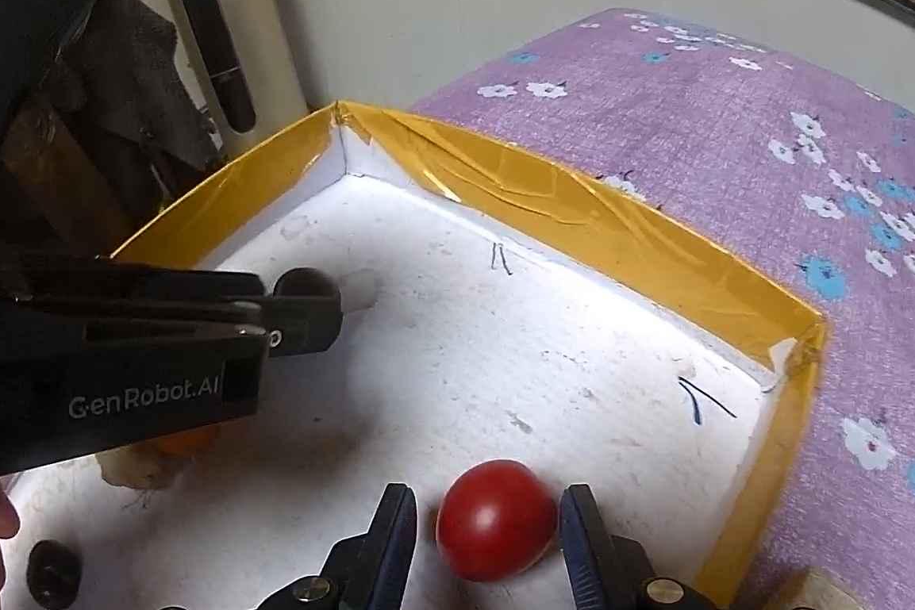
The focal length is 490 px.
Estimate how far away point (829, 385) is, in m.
0.15
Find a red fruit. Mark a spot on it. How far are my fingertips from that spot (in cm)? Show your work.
Where the fingertips would meet: at (488, 505), depth ≈ 12.9 cm
Red fruit: at (497, 521), depth ≈ 10.3 cm
Forward = object depth − fingertip depth = 10.3 − 12.9 = -2.6 cm
Right of the fingertips ≈ 0.2 cm
Down from the fingertips ≈ -0.4 cm
Straight-line distance = √(forward² + right² + down²) = √((-2.6)² + 0.2² + (-0.4)²) = 2.6 cm
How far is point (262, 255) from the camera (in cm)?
19.9
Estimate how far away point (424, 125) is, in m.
0.18
